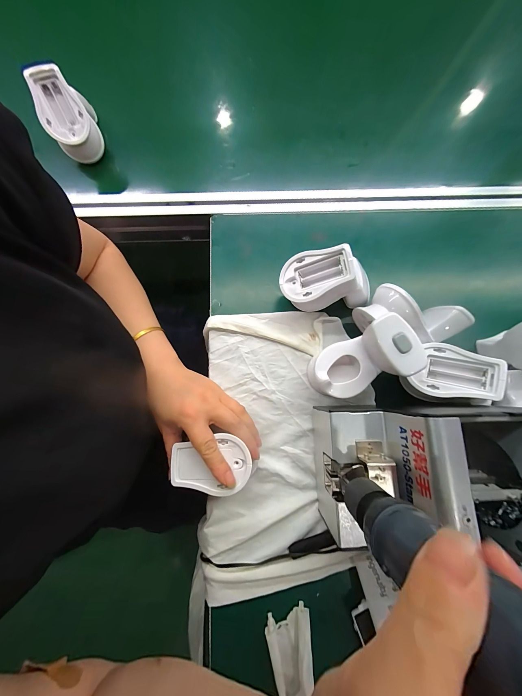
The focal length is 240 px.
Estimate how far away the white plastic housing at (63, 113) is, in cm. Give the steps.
Endpoints: (25, 68), (102, 157)
True size ≈ 17.5 cm
Size in the image = √((102 - 25)² + (157 - 68)²) = 118 px
Distance from the camera = focal length × true size / size in the image = 240 × 17.5 / 118 = 35.6 cm
